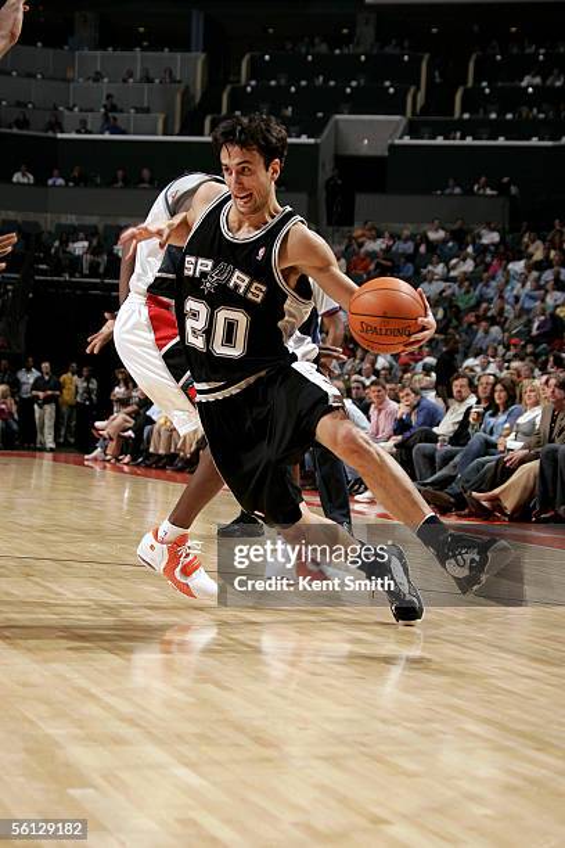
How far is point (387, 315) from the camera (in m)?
4.090
